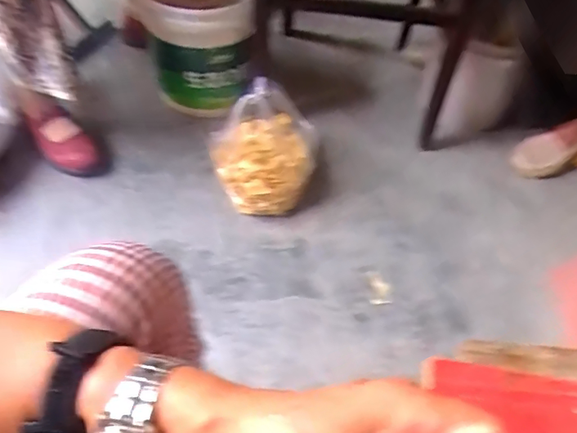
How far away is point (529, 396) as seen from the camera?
30.4cm

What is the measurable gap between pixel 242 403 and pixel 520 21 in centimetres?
111.6

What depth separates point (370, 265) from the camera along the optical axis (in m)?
0.893

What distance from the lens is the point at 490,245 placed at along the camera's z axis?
890 millimetres

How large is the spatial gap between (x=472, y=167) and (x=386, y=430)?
90.9 centimetres

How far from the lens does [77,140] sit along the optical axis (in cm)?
93.5

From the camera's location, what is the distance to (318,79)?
1202 mm

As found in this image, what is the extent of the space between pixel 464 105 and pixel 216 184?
52.8 cm

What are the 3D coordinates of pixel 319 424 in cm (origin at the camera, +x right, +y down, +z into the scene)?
(1.3, 9.0, 21.3)

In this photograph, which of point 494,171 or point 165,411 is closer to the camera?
point 165,411

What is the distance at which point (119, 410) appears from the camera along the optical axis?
24.0 cm

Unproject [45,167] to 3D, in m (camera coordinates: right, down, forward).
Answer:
(-0.462, -0.092, 0.939)

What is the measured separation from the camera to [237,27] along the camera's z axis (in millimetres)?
975

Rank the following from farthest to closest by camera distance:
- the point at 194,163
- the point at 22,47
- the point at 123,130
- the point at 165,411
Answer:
the point at 123,130, the point at 194,163, the point at 22,47, the point at 165,411

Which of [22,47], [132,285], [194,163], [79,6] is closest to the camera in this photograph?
[132,285]

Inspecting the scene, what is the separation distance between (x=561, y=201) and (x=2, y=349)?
101.8 cm

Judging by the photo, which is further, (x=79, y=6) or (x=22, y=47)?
(x=79, y=6)

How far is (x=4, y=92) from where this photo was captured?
3.164ft

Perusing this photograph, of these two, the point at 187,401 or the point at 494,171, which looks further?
the point at 494,171

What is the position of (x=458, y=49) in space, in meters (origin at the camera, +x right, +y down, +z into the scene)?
(0.315, -0.310, 0.918)

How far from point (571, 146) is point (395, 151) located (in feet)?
1.185

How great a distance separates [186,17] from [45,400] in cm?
81.6

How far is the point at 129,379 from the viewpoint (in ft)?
0.819
